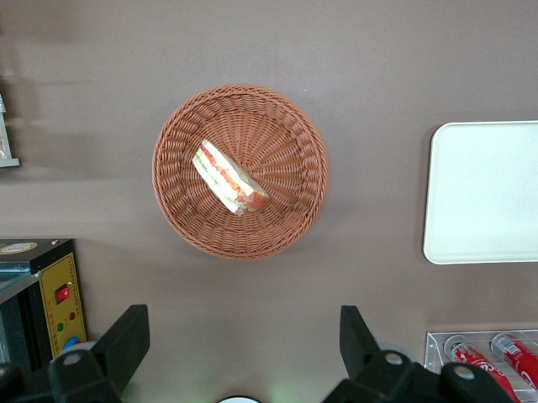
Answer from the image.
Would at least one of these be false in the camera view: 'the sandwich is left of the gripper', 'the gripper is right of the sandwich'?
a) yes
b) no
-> b
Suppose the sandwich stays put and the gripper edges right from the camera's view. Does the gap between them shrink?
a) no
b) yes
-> a
